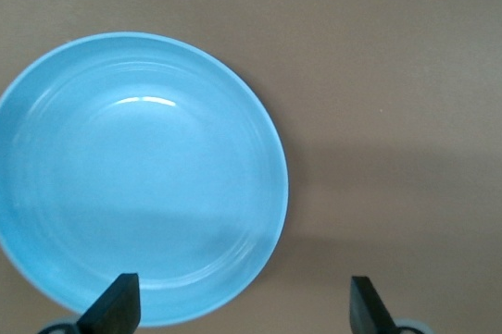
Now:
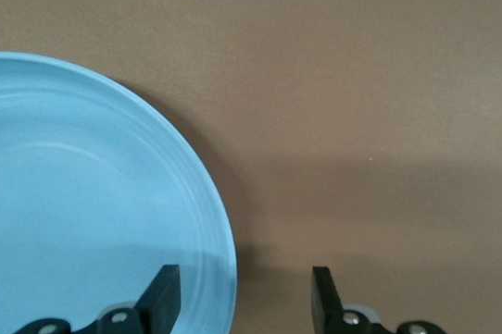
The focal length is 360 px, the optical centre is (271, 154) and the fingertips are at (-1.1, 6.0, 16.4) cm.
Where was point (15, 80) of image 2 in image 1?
[128, 52]
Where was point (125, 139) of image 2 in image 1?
[206, 95]
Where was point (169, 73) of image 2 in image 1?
[235, 47]
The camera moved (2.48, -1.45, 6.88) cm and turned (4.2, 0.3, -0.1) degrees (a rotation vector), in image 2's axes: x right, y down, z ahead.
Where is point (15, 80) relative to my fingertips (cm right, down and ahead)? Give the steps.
Same point in image 1: (128, 52)
Lens distortion: small
Corrected for the turn = (128, 52) rotated by (-4.2, -0.3, 0.1) degrees = (129, 80)
Disparity in x = 129 − 15 = 114 px
Pixels from centre = 129 − 271 = -142 px
Depth = (focal length × move right − pixels from centre × move ahead) / disparity = (360 × 2.48 − (-142) × 6.88) / 114 = (892.8 − (-976.96)) / 114 = 1869.76 / 114 = 16.4 cm
Right of the camera ≈ -11.9 cm
Down from the camera ≈ -3.4 cm
Offset = (right, down, depth) − fingertips = (-11.9, -3.4, 16.4) − (-1.1, 6.0, 16.4) = (-10.8, -9.4, 0.0) cm
If I closed now, would that point be between the fingertips? no
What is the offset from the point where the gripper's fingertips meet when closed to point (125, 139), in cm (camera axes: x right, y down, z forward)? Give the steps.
Same point in image 1: (206, 95)
Lens distortion: small
Corrected for the turn = (206, 95) rotated by (-4.2, -0.3, 0.1) degrees = (205, 122)
Disparity in x = 205 − 125 = 80 px
Pixels from centre = 205 − 271 = -66 px
Depth = (focal length × move right − pixels from centre × move ahead) / disparity = (360 × 2.48 − (-66) × 6.88) / 80 = (892.8 − (-454.08)) / 80 = 1346.88 / 80 = 16.8 cm
Right of the camera = (x − centre x) × depth / focal length = (125 − 271) × 16.8 / 360 = -6.8 cm
Down from the camera = (y − centre y) × depth / focal length = (139 − 154) × 16.8 / 360 = -0.7 cm
Offset = (right, down, depth) − fingertips = (-6.8, -0.7, 16.8) − (-1.1, 6.0, 16.4) = (-5.7, -6.7, 0.4) cm
If I closed now, would that point be between the fingertips? no
